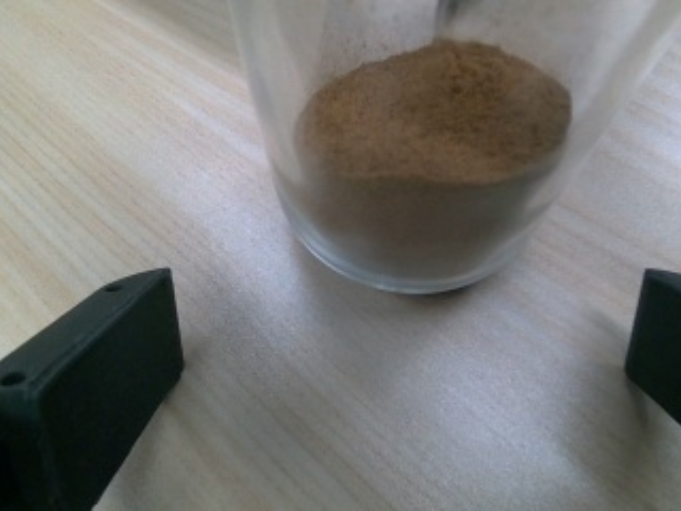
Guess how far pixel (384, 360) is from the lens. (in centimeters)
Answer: 13.2 cm
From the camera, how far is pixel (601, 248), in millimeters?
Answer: 146 mm
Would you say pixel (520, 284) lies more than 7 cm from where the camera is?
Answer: Yes
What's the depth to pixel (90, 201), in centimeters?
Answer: 16.4 cm
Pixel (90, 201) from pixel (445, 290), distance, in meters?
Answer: 0.125 m
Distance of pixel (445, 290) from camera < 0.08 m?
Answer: No
